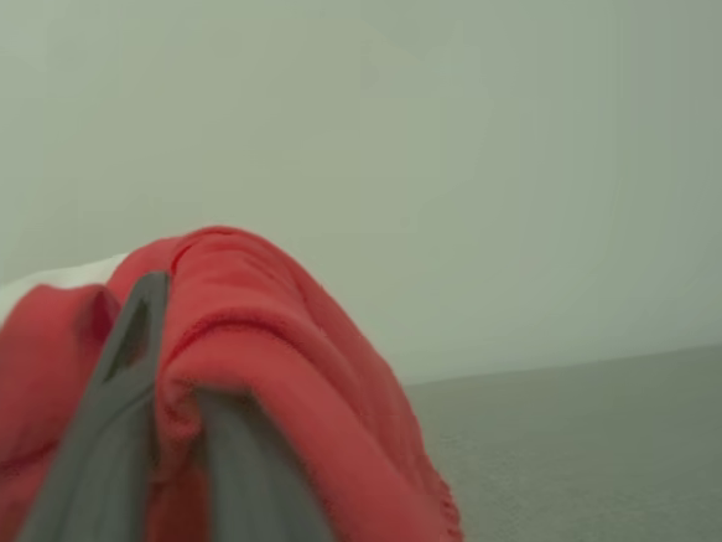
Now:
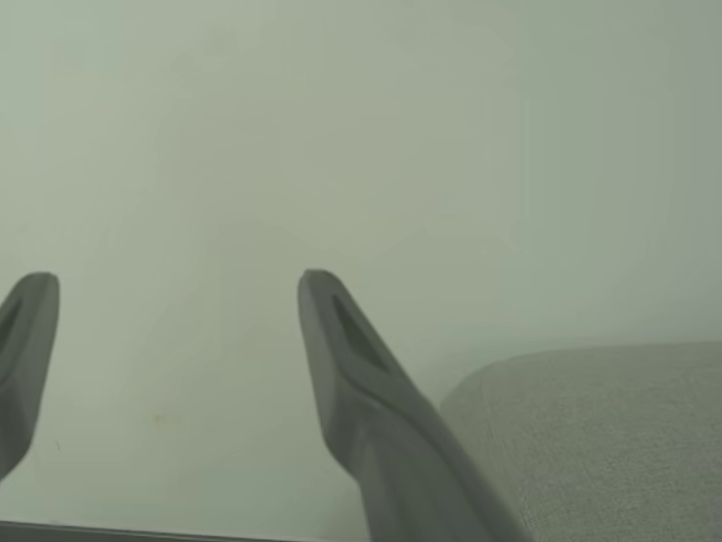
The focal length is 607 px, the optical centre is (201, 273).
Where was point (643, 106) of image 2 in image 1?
[371, 193]
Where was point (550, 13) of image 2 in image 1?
[290, 125]
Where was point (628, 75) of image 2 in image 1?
[356, 170]
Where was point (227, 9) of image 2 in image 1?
[29, 126]
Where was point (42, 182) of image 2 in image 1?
out of view
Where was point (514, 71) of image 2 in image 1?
[270, 171]
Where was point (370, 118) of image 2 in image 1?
[162, 213]
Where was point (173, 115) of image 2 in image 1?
out of view
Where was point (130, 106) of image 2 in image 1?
out of view
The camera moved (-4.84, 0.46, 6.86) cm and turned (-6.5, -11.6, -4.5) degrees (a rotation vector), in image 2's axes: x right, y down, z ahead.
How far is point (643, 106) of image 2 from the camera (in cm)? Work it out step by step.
In image 1: (371, 193)
Lens distortion: too large to triangulate
Depth ≈ 42.2 cm
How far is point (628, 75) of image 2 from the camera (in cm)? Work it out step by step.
In image 1: (356, 170)
Lens distortion: too large to triangulate
Depth ≈ 41.6 cm
